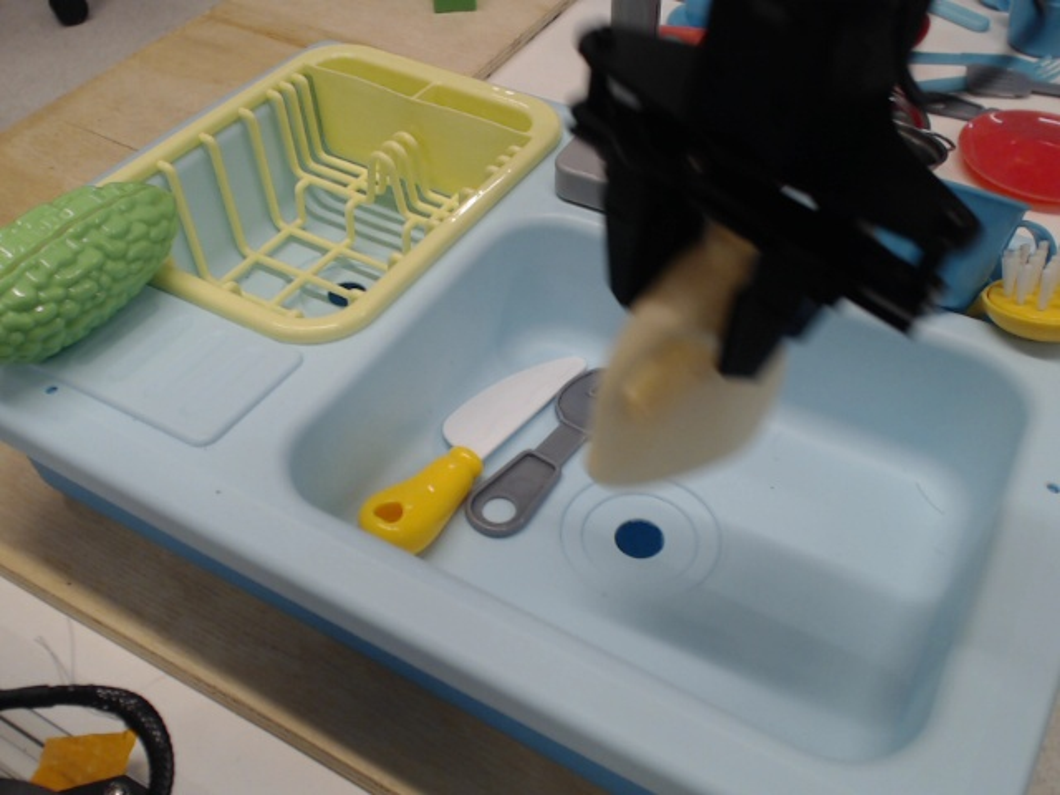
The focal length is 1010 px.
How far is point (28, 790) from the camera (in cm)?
25.5
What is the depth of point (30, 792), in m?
0.254
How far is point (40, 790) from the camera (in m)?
0.255
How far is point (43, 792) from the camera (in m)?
0.254
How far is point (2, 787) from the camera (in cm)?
25.5
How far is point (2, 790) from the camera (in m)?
0.255
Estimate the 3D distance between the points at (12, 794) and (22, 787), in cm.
0.3
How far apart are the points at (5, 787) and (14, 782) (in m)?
0.002
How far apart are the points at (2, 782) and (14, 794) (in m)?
0.005
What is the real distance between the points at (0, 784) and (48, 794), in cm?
1.3
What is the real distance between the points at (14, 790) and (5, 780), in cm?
0.4
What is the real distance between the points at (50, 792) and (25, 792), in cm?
0.6
